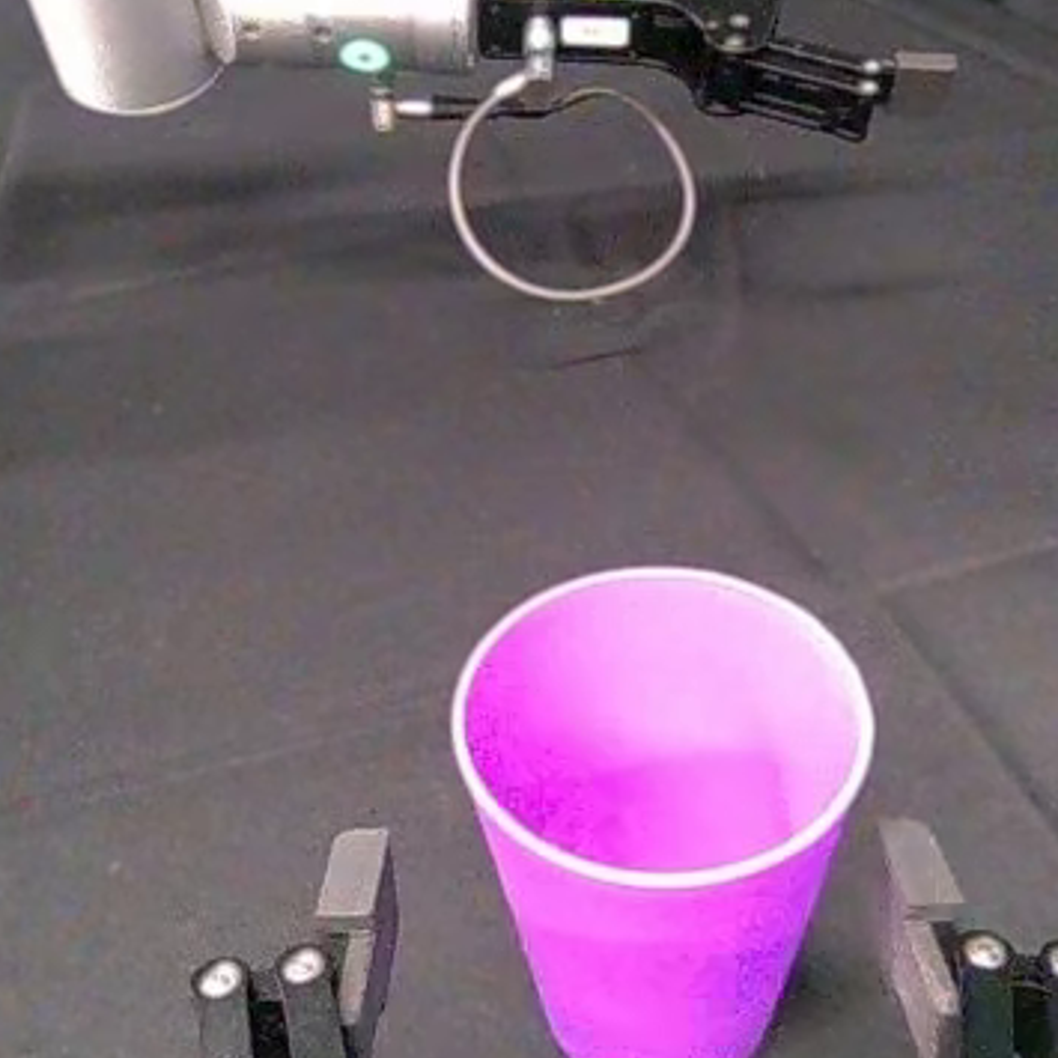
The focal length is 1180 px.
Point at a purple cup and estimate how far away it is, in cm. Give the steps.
Pixel: (660, 725)
Endpoints: (549, 1024), (721, 576)
Span in pixels = √((721 - 549)² + (1024 - 576)²) = 480 px
Actual span ≈ 8.7 cm
Depth = focal length × actual span / span in pixels = 1180 × 8.7 / 480 = 21.4 cm
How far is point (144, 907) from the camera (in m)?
0.250
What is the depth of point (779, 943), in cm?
18.0
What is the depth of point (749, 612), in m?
0.200
